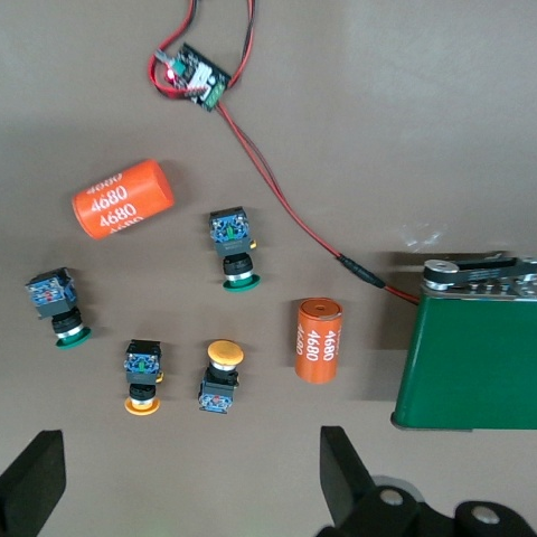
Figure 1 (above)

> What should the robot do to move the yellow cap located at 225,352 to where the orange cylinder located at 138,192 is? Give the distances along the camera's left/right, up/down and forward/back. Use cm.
Left 7.6 centimetres, up 15.5 centimetres, back 8.8 centimetres
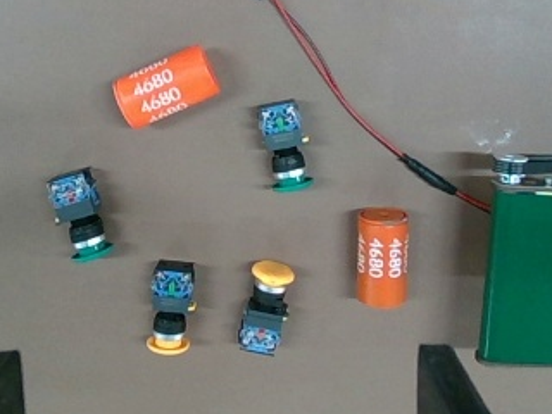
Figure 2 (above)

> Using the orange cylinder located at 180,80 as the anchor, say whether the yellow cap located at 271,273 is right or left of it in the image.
Right
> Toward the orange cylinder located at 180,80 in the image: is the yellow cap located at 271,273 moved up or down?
Up
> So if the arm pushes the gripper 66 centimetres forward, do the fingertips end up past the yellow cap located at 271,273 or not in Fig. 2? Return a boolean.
True
